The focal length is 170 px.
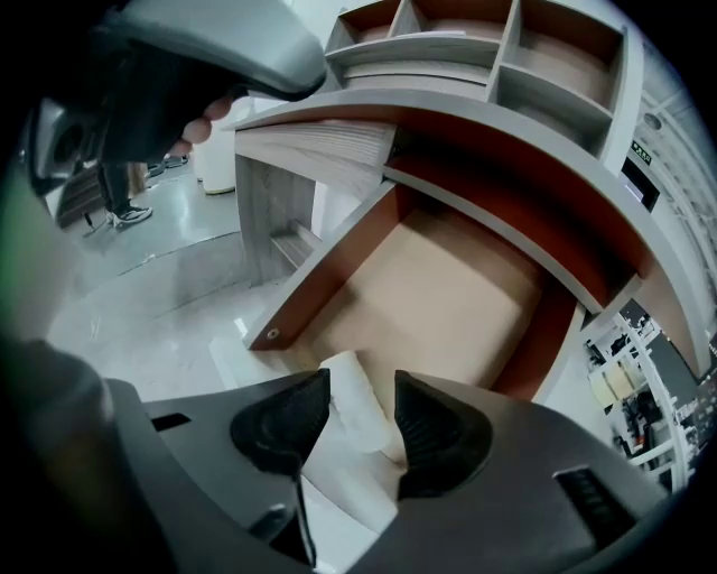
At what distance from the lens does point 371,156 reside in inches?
5.29

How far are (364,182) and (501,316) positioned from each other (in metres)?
0.18

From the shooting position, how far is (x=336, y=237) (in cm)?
13.3

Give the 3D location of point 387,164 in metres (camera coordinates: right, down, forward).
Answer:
(0.021, -0.109, 0.129)

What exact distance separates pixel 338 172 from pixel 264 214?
604 millimetres

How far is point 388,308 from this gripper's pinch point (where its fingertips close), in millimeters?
70

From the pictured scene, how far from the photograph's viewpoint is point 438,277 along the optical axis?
0.15 meters

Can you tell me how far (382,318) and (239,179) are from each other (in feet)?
2.24

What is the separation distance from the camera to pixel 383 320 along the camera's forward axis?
15.8 centimetres

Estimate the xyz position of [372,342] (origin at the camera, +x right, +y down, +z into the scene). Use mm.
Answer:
(9, 52, 156)

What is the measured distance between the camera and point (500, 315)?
131 millimetres

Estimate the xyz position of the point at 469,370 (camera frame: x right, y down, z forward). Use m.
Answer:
(0.096, 0.074, 0.129)

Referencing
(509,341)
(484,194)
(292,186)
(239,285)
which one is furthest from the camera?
(239,285)

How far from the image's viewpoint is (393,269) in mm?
167

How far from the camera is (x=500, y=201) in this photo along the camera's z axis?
97mm

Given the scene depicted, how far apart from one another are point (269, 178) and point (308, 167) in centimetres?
51.1

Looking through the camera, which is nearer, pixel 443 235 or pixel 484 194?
pixel 484 194

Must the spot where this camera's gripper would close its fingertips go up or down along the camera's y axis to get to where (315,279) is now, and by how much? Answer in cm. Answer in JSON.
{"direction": "up", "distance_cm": 6.0}

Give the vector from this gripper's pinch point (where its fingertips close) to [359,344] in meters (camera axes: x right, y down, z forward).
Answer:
(0.003, 0.002, 0.052)

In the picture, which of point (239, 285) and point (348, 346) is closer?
point (348, 346)

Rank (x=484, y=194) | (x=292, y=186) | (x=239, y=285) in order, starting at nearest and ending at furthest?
(x=484, y=194) < (x=292, y=186) < (x=239, y=285)

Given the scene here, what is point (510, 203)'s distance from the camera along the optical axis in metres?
0.10

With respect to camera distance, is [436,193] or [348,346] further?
[348,346]

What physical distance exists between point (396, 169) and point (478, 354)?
17.8cm

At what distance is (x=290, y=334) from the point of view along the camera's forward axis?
0.16 m

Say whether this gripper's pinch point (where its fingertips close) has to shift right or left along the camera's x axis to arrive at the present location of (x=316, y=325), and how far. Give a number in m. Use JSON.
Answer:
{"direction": "left", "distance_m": 0.042}

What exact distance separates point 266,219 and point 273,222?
40mm
